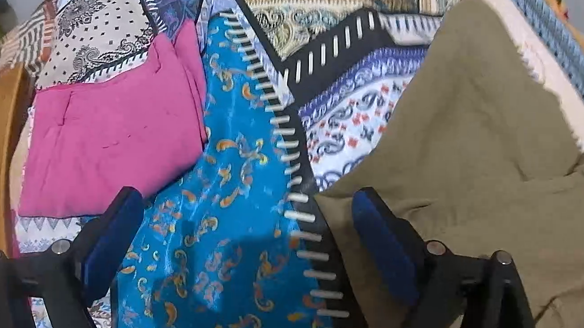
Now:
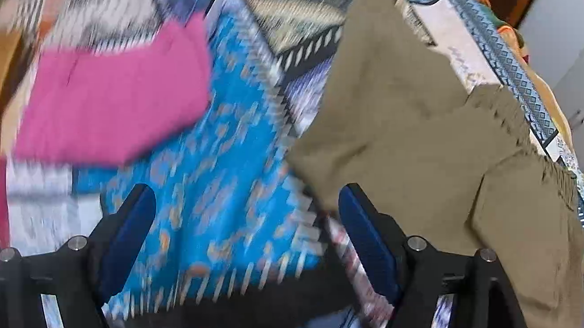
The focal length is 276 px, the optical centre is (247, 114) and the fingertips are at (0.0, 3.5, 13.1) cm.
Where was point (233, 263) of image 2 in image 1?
out of view
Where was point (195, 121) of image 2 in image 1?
[194, 161]
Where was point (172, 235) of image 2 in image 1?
[178, 306]
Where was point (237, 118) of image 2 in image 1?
[242, 154]
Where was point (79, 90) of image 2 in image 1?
[74, 132]
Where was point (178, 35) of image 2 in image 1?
[166, 53]
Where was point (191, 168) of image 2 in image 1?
[193, 223]
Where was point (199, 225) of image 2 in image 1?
[204, 301]
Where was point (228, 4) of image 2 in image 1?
[219, 2]
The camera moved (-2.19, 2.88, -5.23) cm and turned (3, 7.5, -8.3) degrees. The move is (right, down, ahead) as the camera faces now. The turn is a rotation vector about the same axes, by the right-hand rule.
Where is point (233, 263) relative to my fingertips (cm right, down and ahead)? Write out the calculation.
In image 1: out of view, so can't triangulate
Estimated depth ≈ 13.8 cm
Right of the camera ≈ -0.7 cm
Down from the camera ≈ 8.4 cm
From the fingertips = (right, down, depth) − fingertips = (-0.7, 8.4, 13.8) − (0.0, 3.5, 13.1) = (-0.7, 4.9, 0.7) cm
Would closing now pinch that exact spot? no
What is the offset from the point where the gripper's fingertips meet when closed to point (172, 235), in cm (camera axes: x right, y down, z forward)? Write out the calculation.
In image 1: (178, 306)
Lens distortion: too large to triangulate
Estimated depth ≈ 16.7 cm
Right of the camera ≈ -5.0 cm
Down from the camera ≈ 8.1 cm
From the fingertips = (right, down, depth) − fingertips = (-5.0, 8.1, 16.7) − (0.0, 3.5, 13.1) = (-5.0, 4.6, 3.6) cm
Would closing now pinch that exact spot? no
